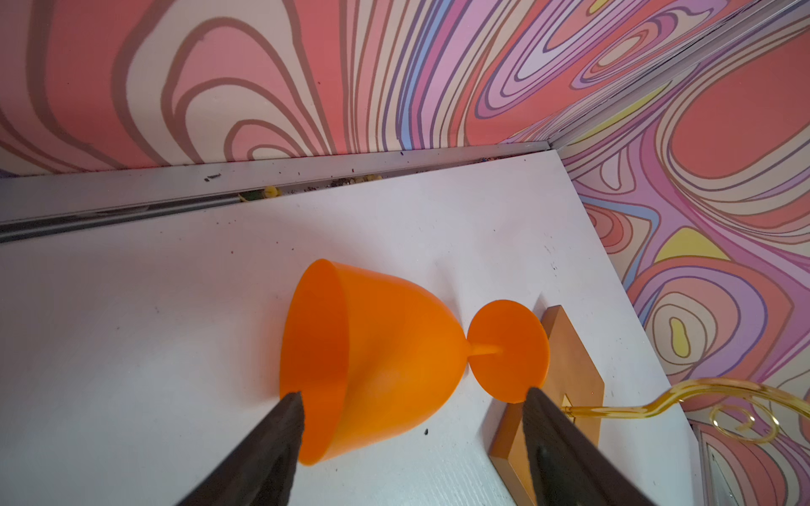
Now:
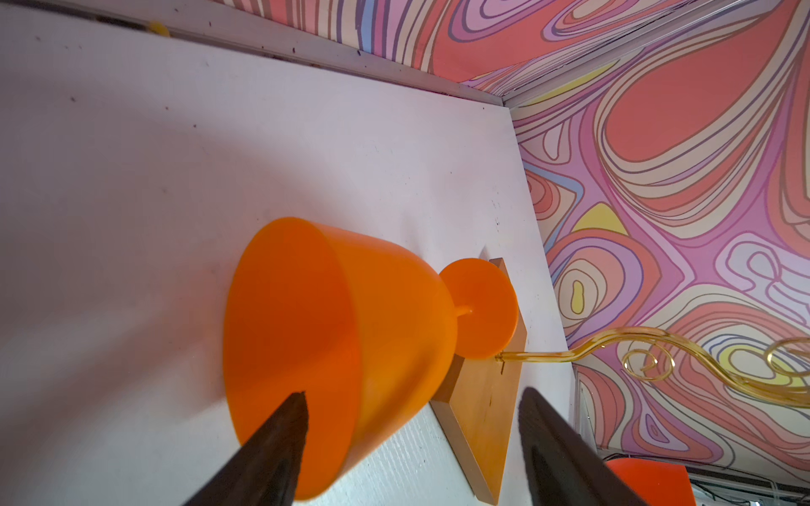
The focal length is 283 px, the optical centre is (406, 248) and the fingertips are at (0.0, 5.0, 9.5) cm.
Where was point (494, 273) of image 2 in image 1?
[524, 312]
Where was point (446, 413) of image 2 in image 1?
[507, 470]
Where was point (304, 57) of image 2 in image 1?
[360, 173]
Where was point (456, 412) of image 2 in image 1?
[517, 470]
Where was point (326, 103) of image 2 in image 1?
[375, 202]
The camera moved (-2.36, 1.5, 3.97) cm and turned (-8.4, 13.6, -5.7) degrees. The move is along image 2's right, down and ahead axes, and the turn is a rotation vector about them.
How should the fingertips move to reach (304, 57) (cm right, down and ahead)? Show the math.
Match in image 1: (360, 173)
Lens distortion: small, but non-square pixels can throw off triangulation
Depth by eye ≈ 20.8 cm
Right of the camera ≈ -7.5 cm
Down from the camera ≈ -13.2 cm
From the fingertips = (right, down, depth) − fingertips = (-7.5, -13.2, 20.8) − (0.0, 5.0, 9.5) = (-7.5, -18.2, 11.3) cm
Between the fingers? no
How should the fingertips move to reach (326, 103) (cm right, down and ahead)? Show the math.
Match in image 1: (375, 202)
Lens distortion: small, but non-square pixels can throw off triangulation
Depth by eye ≈ 19.7 cm
Right of the camera ≈ -5.6 cm
Down from the camera ≈ -9.5 cm
From the fingertips = (right, down, depth) − fingertips = (-5.6, -9.5, 19.7) − (0.0, 5.0, 9.5) = (-5.6, -14.5, 10.2) cm
Between the fingers? no
